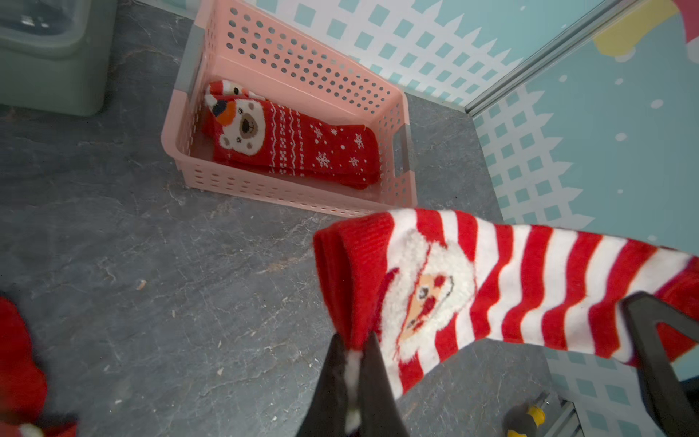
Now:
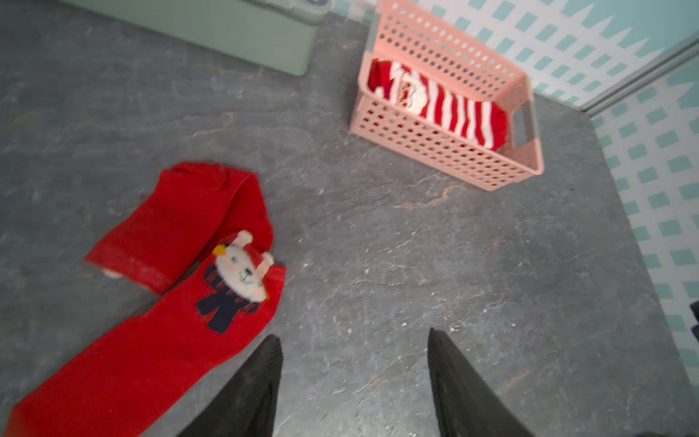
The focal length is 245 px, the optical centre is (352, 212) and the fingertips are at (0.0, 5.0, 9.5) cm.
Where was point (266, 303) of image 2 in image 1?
out of view
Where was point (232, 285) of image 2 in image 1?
out of view
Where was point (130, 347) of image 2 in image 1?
out of view
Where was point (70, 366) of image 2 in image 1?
out of view
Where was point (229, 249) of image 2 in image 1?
out of view
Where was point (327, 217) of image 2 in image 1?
[153, 319]
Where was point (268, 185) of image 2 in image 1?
[37, 301]
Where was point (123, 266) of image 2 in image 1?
out of view
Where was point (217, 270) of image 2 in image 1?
out of view
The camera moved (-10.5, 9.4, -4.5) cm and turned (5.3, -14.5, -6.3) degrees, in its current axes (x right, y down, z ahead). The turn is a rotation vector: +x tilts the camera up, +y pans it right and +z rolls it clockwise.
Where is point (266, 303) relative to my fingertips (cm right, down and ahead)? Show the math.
Same point in image 1: out of view, so can't triangulate
Estimated depth ≈ 24.5 cm
Right of the camera ≈ -8.7 cm
Down from the camera ≈ 8.5 cm
From the fingertips = (right, down, depth) - fingertips = (-8.7, 8.5, 24.5) - (0.0, 5.0, 9.5) = (-8.7, 3.5, 15.0) cm
Between the fingers? no
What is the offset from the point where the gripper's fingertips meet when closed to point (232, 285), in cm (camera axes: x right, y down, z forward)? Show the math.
Same point in image 1: out of view, so can't triangulate
Estimated depth ≈ 22.3 cm
Right of the camera ≈ -11.0 cm
Down from the camera ≈ 6.3 cm
From the fingertips = (right, down, depth) - fingertips = (-11.0, 6.3, 22.3) - (0.0, 5.0, 9.5) = (-11.0, 1.3, 12.8) cm
Between the fingers? no
